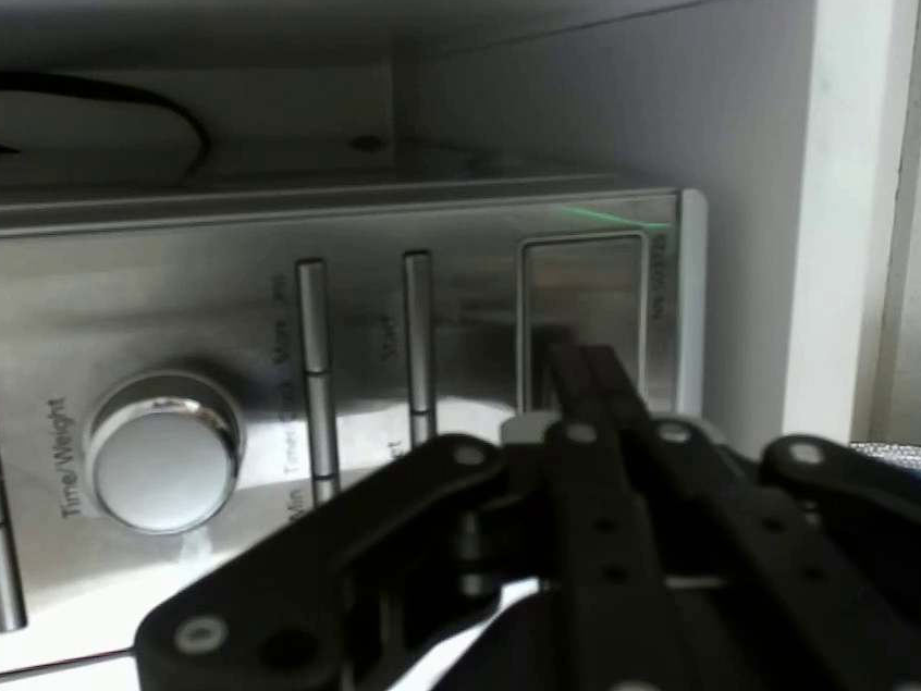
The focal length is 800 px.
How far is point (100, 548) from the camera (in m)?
0.157
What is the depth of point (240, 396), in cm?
15.7
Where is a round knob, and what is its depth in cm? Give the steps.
Pixel: (163, 439)
Edges: (163, 371), (163, 532)
Apparent size = 532 - 371 = 161 px
Physical size ~ 2.9 cm
Depth = focal length * physical size / apparent size = 800 * 2.9 / 161 = 14.4 cm
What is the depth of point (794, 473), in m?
0.114
